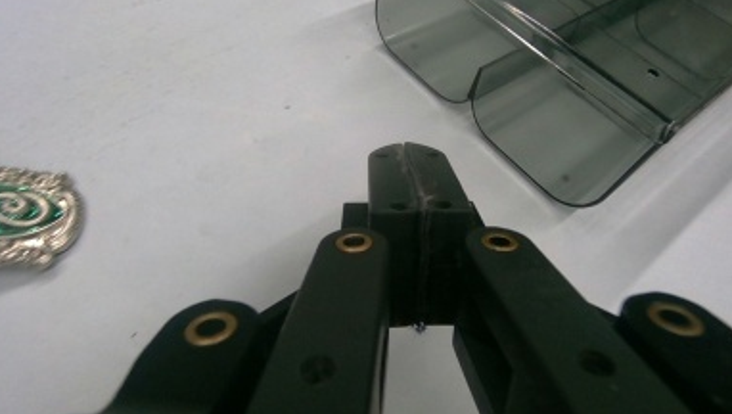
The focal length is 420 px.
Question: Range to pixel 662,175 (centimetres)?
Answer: 16.1 centimetres

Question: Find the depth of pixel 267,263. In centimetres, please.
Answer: 12.8 centimetres

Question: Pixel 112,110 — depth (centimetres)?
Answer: 15.5 centimetres

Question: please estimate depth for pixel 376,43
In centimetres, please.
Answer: 18.9 centimetres

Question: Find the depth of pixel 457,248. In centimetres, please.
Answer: 8.6 centimetres

